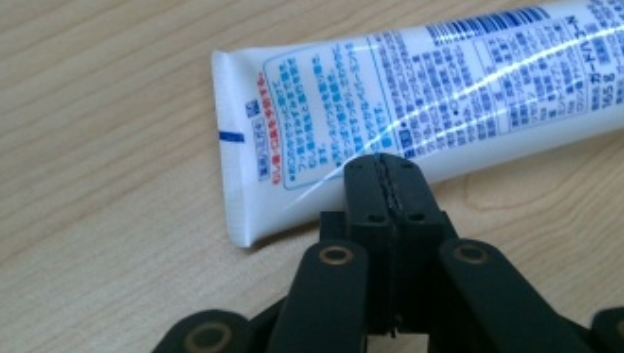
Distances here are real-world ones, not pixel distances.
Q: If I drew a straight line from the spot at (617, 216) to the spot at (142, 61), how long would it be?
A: Roughly 16.1 cm.
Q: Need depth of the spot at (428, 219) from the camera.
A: Roughly 7.6 cm.
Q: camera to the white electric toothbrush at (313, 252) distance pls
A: I can't spot any white electric toothbrush.
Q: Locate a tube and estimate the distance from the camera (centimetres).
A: (502, 82), 11.0 cm
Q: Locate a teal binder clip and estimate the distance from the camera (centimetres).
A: I don't see any teal binder clip in this image.
